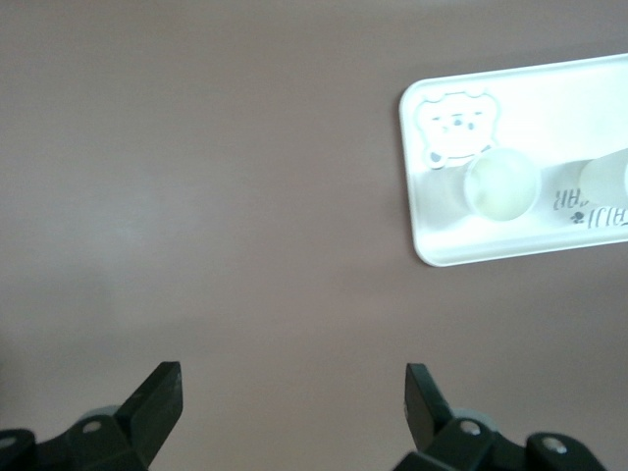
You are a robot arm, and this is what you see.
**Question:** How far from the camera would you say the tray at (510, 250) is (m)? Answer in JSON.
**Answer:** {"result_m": 0.465}

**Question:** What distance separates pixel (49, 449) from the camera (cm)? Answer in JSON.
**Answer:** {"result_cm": 10.3}

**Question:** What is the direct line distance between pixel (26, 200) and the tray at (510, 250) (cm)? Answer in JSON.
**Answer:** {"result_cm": 59.1}

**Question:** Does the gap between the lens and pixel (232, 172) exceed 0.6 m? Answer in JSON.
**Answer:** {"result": false}

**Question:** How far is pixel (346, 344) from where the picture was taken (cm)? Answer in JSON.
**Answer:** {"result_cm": 47.7}

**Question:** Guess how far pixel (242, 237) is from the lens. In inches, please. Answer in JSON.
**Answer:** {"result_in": 18.2}

